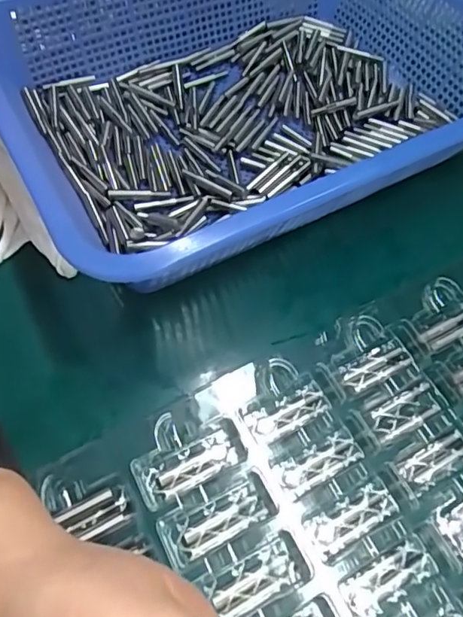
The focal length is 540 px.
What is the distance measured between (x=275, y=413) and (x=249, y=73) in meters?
0.297

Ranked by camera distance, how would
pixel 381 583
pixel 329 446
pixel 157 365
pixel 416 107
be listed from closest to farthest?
1. pixel 381 583
2. pixel 329 446
3. pixel 157 365
4. pixel 416 107

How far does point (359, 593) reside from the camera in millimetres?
269

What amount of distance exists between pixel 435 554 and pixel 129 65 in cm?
41.5

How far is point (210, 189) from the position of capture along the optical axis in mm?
377

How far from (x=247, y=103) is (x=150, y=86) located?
8.2cm

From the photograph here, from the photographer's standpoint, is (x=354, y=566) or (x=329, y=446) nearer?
(x=354, y=566)

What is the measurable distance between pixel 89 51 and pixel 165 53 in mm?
66

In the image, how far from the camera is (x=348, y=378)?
0.320 metres

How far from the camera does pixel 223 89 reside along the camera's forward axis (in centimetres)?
44.1

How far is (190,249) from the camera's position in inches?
10.41

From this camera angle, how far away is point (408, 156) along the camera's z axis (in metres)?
0.303

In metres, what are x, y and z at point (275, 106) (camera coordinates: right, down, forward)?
(0.036, -0.167, 0.428)

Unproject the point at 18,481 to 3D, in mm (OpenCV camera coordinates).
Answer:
(-87, 70, 229)

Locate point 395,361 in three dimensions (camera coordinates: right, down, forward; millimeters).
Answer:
(98, 31, 327)

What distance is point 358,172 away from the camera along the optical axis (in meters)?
0.292

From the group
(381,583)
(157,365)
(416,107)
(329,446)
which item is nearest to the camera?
(381,583)

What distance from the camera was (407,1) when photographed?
44.6cm

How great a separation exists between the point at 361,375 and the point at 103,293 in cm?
16.8

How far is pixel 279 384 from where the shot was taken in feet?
1.007

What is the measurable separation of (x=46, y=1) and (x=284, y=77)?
199mm

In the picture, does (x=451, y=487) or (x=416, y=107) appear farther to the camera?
(x=416, y=107)
